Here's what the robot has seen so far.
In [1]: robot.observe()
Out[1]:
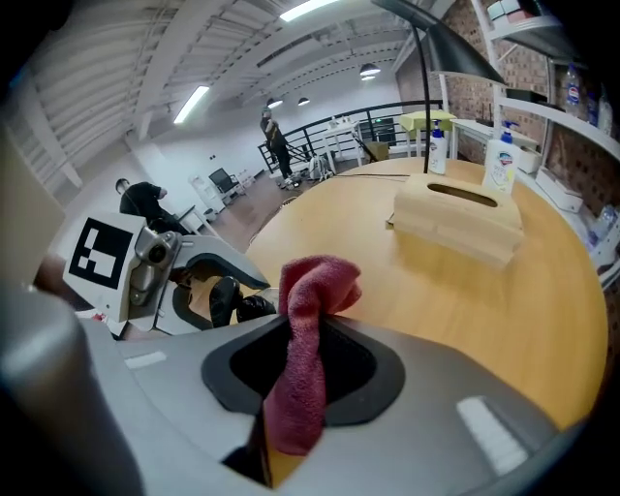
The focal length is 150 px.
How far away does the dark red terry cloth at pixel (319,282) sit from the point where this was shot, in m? 0.098 metres
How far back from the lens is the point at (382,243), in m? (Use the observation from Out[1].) 0.264 metres
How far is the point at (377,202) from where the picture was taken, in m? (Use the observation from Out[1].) 0.350 metres
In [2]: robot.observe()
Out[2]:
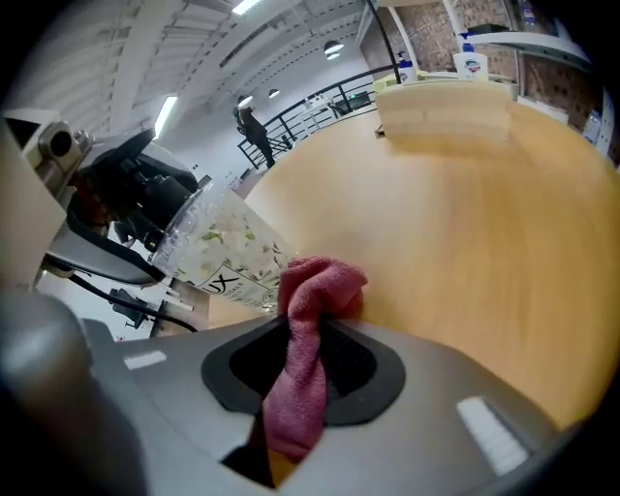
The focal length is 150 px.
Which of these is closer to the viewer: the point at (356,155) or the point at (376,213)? the point at (376,213)
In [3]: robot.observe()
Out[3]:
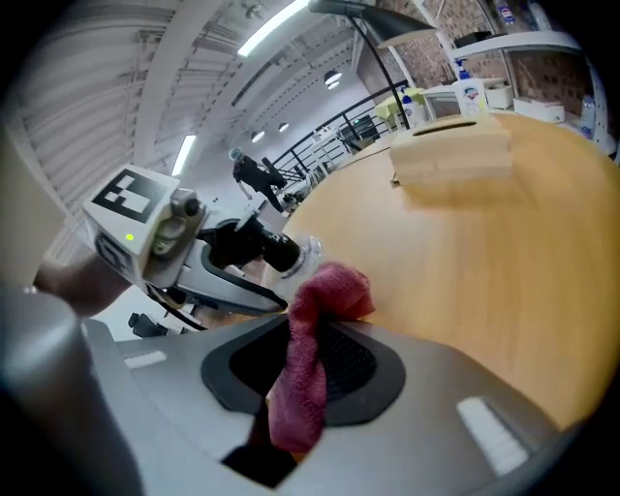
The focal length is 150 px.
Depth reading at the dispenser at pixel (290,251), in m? 0.130 metres
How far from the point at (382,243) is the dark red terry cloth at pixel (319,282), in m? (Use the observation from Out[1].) 0.216 metres
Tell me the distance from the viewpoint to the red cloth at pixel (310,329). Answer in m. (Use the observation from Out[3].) 0.089 metres
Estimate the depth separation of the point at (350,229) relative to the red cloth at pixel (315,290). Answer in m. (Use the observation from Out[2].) 0.061 metres
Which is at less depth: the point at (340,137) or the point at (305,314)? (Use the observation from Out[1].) the point at (305,314)
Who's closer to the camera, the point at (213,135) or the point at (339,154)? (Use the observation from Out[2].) the point at (339,154)
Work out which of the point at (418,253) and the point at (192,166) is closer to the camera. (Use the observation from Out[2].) the point at (418,253)
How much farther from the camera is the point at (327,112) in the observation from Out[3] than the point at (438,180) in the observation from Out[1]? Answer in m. 2.994 metres
